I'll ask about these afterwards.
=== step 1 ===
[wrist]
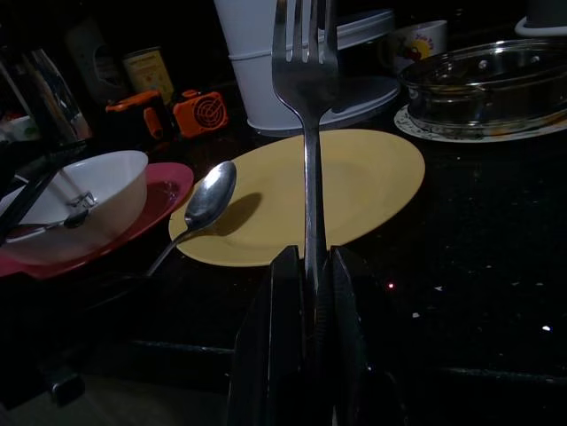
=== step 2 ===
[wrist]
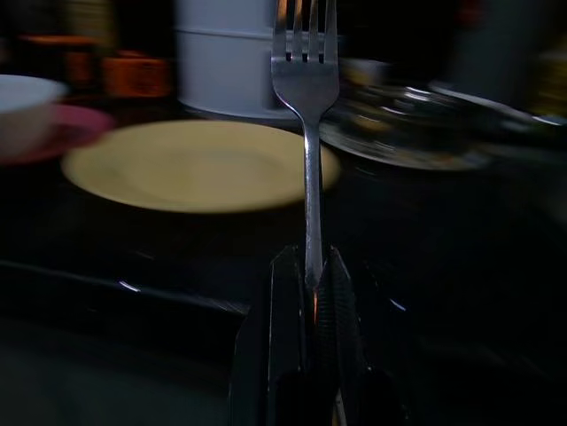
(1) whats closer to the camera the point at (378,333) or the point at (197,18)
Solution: The point at (378,333).
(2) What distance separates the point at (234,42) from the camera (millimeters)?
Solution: 451 millimeters.
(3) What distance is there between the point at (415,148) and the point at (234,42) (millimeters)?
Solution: 258 millimeters.
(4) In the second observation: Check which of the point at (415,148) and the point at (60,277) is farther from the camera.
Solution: The point at (415,148).
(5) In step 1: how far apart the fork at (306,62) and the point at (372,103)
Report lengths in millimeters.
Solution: 351 millimeters.
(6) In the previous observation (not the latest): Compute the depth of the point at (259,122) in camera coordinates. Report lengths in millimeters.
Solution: 519 millimeters.
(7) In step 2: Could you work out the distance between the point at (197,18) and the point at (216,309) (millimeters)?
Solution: 419 millimeters.
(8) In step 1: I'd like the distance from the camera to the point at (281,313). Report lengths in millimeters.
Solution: 73 millimeters.
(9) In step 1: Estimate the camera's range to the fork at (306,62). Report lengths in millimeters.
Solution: 148 millimeters.
